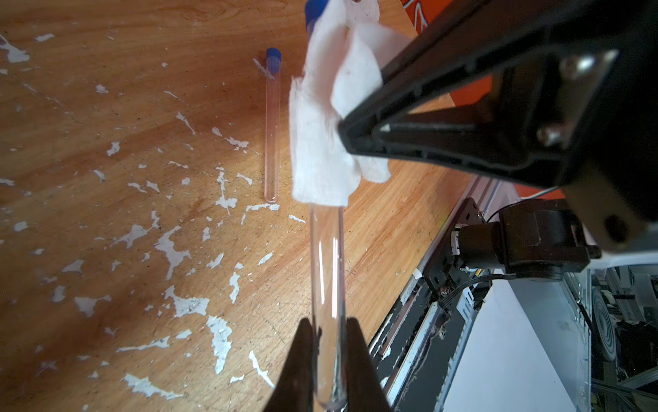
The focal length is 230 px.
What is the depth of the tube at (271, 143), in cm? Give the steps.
Actual span ≈ 15.9 cm
Edge pixels: (271, 203), (273, 47)
Span in pixels = sqrt((273 - 271)^2 + (203 - 47)^2) = 156 px
Depth = focal length * actual span / span in pixels = 230 * 15.9 / 156 = 23.4 cm
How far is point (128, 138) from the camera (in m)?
0.175
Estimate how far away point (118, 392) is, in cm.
14.4
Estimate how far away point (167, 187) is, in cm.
18.2
